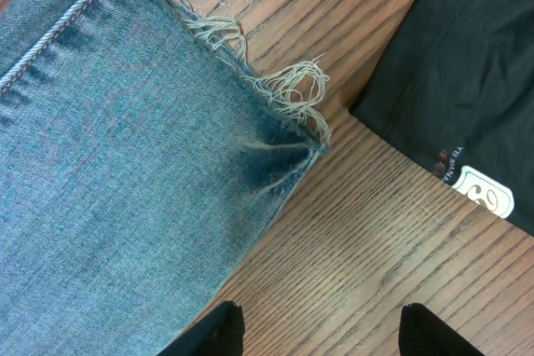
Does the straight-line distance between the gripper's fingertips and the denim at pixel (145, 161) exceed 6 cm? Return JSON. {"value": true}
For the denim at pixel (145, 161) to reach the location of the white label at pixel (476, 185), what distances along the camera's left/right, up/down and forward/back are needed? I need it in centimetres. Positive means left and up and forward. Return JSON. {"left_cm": -15.9, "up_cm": -1.0, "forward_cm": 1.8}
